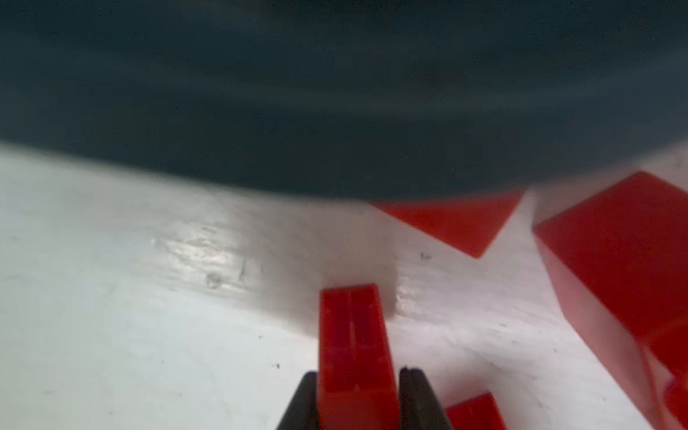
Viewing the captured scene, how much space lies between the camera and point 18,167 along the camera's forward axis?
8.7 cm

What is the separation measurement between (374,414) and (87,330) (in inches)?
3.03

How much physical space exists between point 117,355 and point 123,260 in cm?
2.8

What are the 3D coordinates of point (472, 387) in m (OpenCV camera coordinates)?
(0.040, 0.049, 0.123)

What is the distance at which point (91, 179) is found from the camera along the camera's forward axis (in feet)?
0.29

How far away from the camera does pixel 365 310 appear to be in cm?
9.6

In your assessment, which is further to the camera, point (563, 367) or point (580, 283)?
point (563, 367)

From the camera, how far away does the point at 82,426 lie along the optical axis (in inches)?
4.74

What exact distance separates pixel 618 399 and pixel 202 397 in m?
0.13

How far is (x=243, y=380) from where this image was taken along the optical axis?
0.382ft

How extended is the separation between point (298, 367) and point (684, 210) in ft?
0.34

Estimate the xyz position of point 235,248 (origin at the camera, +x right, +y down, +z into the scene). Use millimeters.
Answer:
(-26, 7, 98)

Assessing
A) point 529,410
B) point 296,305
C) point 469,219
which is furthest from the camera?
point 529,410

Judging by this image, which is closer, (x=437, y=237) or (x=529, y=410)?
(x=437, y=237)

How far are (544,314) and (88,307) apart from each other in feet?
0.40

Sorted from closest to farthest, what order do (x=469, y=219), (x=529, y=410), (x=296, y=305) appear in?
(x=469, y=219)
(x=296, y=305)
(x=529, y=410)

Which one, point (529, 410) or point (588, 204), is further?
point (529, 410)

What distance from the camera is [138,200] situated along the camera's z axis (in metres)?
0.09

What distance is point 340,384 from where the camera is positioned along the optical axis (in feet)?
0.26

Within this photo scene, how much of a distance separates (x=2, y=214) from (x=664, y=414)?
145 millimetres

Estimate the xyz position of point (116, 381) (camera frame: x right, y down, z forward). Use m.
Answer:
(-0.061, 0.041, 0.114)

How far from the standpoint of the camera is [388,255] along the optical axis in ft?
0.33

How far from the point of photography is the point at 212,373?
11.5 centimetres
